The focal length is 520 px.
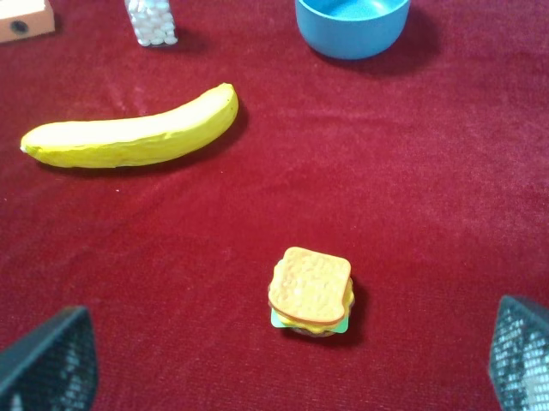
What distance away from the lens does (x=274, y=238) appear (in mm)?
409

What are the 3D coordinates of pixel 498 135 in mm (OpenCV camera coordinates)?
(191, -61, 453)

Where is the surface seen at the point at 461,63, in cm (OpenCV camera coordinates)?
(17.6, -13.6, 50.3)

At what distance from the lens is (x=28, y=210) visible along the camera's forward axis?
1.442 ft

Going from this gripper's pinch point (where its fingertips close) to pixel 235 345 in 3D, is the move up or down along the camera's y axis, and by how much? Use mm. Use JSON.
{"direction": "down", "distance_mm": 67}

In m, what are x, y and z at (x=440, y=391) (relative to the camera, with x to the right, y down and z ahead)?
(0.106, 0.120, 0.341)

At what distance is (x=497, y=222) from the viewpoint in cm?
40.6

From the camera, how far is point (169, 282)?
395mm

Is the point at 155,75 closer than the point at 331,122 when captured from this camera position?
No

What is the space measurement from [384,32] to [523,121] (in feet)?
0.48

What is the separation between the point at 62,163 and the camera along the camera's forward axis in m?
0.45

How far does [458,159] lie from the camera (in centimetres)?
44.1

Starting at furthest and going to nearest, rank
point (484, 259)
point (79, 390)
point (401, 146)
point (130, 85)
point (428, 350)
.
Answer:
1. point (130, 85)
2. point (401, 146)
3. point (484, 259)
4. point (428, 350)
5. point (79, 390)

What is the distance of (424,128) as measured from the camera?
0.46 m

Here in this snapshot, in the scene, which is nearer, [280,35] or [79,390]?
[79,390]

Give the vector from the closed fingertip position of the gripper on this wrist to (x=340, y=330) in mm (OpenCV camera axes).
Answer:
(40, 54, 231)

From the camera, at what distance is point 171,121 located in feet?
1.44

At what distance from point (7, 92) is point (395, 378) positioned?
442mm

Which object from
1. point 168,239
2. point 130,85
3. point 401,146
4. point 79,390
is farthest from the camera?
point 130,85

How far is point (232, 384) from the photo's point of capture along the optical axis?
13.84 inches

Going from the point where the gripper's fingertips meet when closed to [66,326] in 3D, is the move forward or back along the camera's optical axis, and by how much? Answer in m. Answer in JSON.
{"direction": "back", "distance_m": 0.018}

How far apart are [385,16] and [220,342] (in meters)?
0.31

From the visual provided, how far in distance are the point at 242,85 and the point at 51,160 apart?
0.18m

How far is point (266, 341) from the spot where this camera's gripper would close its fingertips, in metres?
0.25

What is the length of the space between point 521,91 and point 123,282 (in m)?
0.39

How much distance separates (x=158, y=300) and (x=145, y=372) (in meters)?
0.05

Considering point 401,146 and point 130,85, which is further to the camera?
point 130,85
